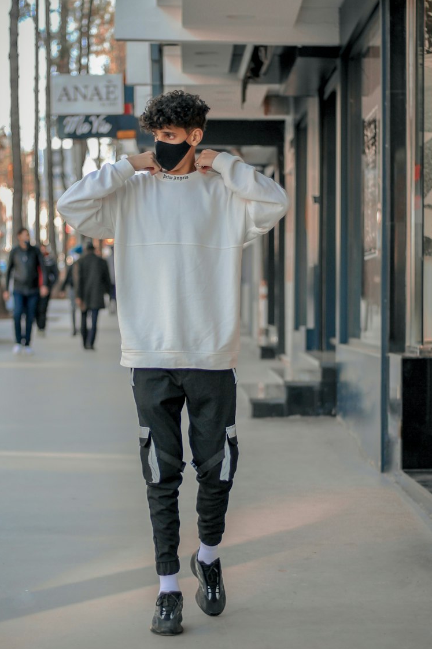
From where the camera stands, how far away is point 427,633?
3.99 m

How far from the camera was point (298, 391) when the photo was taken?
1011 centimetres

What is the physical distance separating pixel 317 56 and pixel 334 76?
0.51 m

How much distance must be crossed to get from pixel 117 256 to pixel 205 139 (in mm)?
12880

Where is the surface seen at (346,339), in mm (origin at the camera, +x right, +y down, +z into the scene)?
(1145, 132, 9535)

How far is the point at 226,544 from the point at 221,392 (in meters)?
1.51

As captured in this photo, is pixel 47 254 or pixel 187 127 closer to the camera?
pixel 187 127

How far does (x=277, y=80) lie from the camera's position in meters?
12.1

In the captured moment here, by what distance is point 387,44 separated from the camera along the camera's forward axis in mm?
7084

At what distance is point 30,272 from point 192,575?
1338 cm

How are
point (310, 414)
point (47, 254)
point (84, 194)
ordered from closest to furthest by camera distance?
point (84, 194) → point (310, 414) → point (47, 254)

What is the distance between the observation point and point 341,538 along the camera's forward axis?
545 cm

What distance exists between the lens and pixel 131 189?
13.5ft

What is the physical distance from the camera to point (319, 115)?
12.0 metres

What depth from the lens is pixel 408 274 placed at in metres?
7.15

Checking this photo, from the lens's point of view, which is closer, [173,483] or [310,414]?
[173,483]

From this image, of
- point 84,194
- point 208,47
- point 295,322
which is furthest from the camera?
point 295,322

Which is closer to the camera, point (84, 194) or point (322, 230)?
point (84, 194)

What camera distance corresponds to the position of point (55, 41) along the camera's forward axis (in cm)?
4466

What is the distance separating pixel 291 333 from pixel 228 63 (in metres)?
3.70

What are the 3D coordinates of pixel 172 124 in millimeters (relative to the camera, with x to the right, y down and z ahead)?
(-163, -741, 4027)

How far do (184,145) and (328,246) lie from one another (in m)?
7.69

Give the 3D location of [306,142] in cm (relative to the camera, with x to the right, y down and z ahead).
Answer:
(118, -238, 1424)
